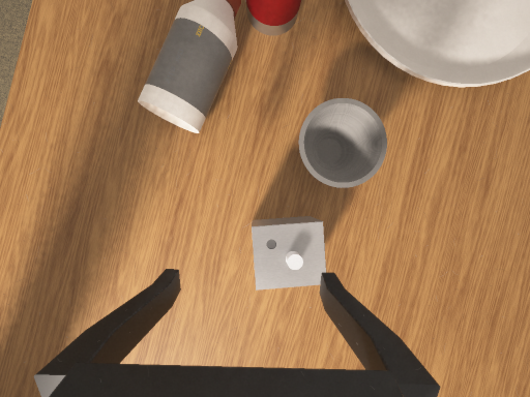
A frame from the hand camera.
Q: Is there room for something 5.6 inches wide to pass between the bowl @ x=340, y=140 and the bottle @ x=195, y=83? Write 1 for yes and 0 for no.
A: 0
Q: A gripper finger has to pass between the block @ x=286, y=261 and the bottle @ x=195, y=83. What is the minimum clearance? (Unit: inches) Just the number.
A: 3.9
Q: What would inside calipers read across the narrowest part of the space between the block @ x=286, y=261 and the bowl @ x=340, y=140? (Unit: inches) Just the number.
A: 1.3
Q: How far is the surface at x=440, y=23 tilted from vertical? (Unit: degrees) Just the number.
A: 90
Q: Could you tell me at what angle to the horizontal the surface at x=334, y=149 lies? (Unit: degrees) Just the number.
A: 1
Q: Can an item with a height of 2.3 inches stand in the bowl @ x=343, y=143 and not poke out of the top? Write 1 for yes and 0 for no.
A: 0
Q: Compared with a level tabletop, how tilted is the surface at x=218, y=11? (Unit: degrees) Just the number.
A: 39
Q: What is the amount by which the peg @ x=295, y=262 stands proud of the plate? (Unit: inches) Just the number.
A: 0.4
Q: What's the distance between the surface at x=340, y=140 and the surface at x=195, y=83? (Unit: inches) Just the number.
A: 5.9
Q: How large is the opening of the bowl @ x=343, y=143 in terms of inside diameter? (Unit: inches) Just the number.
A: 2.8
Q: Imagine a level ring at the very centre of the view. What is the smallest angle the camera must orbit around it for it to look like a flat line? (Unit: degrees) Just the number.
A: 87
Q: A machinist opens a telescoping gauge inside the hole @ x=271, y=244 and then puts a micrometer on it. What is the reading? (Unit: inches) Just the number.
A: 0.3
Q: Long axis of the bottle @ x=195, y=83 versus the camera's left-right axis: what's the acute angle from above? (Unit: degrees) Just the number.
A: 66
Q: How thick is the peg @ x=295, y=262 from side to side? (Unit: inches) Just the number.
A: 0.5
